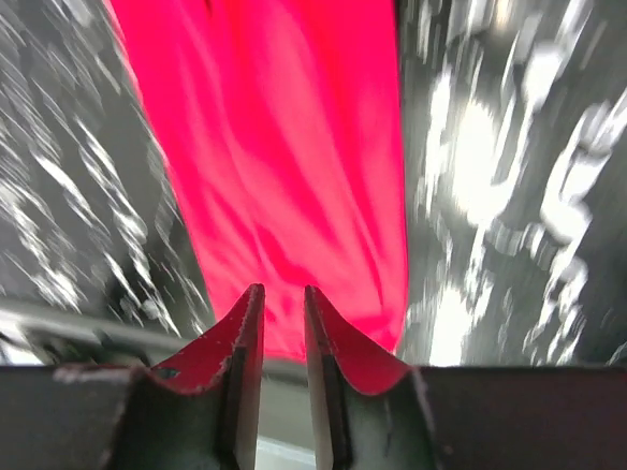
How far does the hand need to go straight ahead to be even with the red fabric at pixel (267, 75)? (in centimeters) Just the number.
15.3
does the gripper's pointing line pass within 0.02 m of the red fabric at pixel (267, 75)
yes
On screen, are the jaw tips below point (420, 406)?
no
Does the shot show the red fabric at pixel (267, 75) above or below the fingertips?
above
